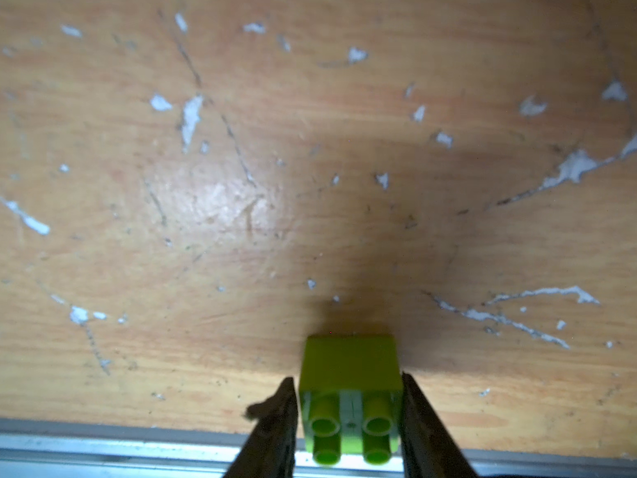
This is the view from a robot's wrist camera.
(1) In this picture, how far from the camera is the lime brick at <349, 360>? (in meters)
Solution: Around 0.09 m
